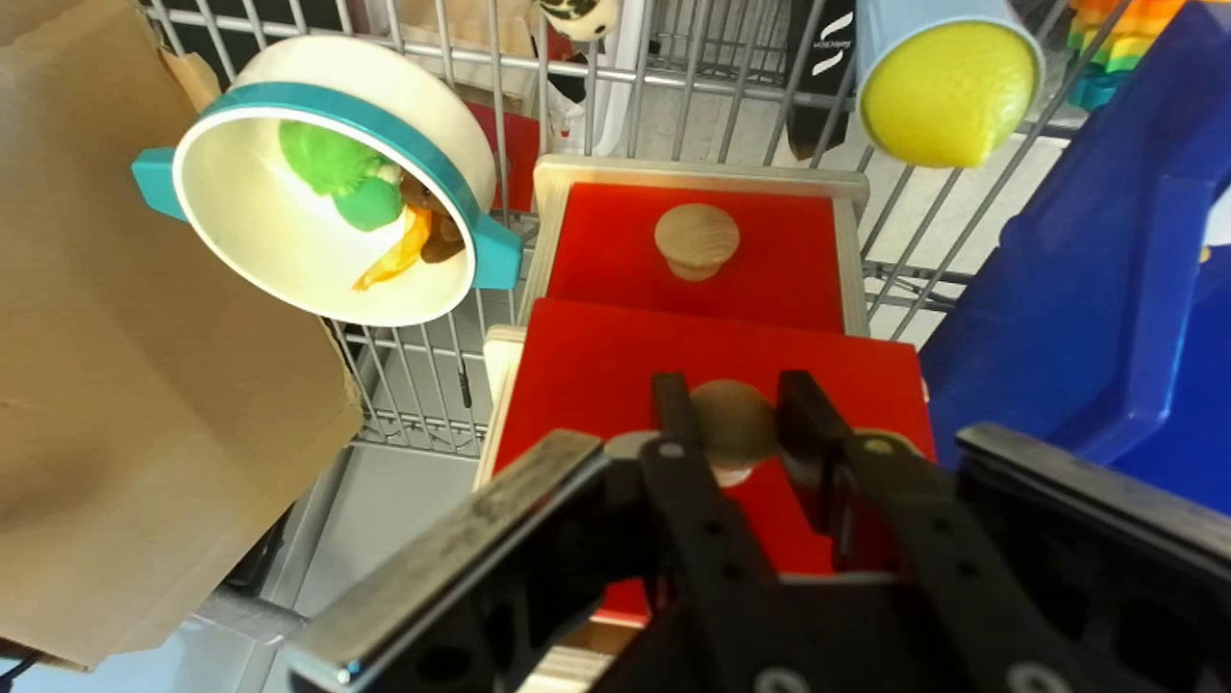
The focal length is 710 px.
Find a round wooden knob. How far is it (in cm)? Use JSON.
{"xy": [733, 427], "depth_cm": 16.2}
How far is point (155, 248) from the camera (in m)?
0.333
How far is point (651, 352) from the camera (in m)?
0.199
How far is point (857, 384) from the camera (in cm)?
19.6
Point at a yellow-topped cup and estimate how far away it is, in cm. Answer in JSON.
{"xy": [948, 92], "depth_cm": 18.7}
